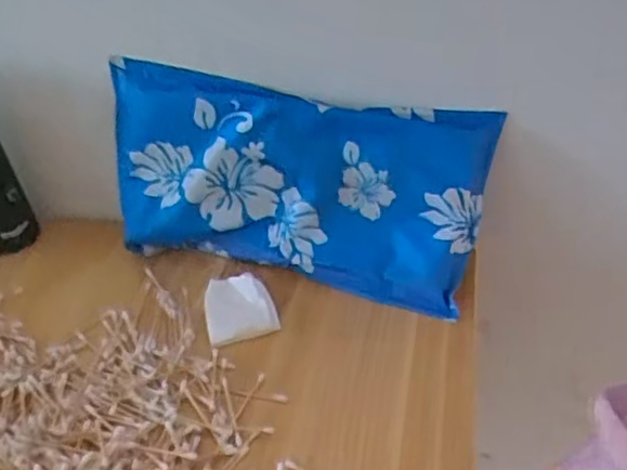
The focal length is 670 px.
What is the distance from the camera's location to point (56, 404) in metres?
0.595

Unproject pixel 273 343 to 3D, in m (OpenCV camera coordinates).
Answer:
(-0.035, 0.100, 0.633)

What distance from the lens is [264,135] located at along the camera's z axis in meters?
0.650

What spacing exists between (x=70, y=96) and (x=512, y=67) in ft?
1.544

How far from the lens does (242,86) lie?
2.103 ft

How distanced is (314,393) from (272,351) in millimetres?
59

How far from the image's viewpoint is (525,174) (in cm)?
65.9

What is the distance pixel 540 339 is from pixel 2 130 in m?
0.664

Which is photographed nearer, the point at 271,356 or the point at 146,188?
the point at 271,356

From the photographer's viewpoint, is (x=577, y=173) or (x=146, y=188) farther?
(x=146, y=188)

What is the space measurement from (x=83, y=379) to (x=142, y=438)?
0.091 m

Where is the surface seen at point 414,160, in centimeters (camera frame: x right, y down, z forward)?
(9.5, -7.0, 62.8)

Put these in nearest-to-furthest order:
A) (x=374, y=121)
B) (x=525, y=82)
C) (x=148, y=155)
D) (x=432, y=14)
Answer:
(x=432, y=14), (x=525, y=82), (x=374, y=121), (x=148, y=155)

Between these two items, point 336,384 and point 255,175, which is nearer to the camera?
point 336,384

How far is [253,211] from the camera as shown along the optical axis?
68.7 cm

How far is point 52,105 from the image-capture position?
763mm

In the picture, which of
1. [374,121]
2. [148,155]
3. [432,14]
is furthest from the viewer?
[148,155]

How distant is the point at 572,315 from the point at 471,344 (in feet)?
0.769

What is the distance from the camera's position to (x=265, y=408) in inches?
23.01

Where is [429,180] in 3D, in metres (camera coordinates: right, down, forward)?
(0.111, -0.052, 0.635)

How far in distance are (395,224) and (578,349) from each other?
1.068ft

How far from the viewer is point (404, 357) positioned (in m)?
0.613

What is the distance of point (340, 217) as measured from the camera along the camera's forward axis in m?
0.666
